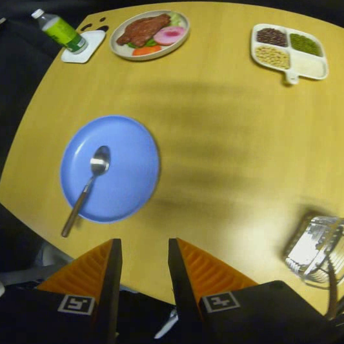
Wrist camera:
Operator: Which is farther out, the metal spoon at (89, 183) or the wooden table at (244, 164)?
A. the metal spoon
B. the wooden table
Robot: A
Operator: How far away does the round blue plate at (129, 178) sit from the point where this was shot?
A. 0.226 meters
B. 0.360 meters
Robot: B
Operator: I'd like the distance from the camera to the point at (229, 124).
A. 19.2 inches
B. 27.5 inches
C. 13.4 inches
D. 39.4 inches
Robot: C
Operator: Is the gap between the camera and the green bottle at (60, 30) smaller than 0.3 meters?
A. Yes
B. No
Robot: B
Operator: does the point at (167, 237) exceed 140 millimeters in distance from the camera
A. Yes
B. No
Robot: A
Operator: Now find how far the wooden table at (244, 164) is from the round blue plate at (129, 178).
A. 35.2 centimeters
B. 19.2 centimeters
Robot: B
